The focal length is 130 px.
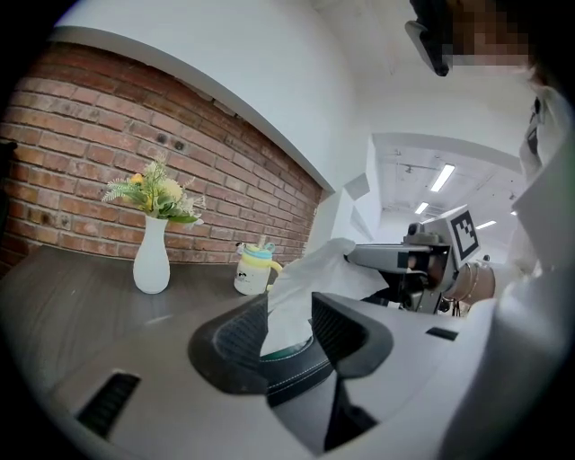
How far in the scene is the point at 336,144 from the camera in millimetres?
967

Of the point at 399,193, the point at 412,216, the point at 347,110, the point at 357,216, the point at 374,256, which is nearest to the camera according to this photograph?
the point at 374,256

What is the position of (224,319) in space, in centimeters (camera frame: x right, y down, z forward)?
(-3.3, 4.7, 6.0)

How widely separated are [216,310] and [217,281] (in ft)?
0.54

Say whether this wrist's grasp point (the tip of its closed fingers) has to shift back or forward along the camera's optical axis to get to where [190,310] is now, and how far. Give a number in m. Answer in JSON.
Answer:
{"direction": "forward", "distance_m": 0.163}

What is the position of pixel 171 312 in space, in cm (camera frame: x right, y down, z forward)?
(-28.1, 19.8, 23.7)

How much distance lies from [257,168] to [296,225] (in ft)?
1.70

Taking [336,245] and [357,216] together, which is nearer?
[336,245]

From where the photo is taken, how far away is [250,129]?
0.56 metres

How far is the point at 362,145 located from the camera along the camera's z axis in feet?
3.28

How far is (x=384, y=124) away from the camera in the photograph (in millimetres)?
942

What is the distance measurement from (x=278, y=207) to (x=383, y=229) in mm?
5867

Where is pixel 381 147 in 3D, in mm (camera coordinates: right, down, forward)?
(1925, -1705, 2207)

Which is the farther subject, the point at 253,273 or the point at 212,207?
the point at 212,207

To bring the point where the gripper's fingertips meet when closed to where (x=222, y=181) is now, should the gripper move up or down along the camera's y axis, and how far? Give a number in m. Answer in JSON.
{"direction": "up", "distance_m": 0.268}

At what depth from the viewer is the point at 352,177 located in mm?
1036

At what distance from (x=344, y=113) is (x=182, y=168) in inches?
54.83

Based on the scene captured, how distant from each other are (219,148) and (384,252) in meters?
0.65

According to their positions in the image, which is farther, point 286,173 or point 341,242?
point 286,173

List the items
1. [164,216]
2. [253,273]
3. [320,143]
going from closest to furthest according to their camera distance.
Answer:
[164,216] → [253,273] → [320,143]

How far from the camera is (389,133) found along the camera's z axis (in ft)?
3.09

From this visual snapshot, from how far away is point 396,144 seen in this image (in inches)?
40.35

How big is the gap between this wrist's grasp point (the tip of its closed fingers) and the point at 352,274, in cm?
9.5

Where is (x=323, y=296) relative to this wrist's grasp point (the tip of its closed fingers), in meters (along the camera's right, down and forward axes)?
(0.018, -0.006, -0.021)

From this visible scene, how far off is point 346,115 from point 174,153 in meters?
1.44

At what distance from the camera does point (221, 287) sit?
431mm

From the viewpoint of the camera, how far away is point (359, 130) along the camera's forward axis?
40.12 inches
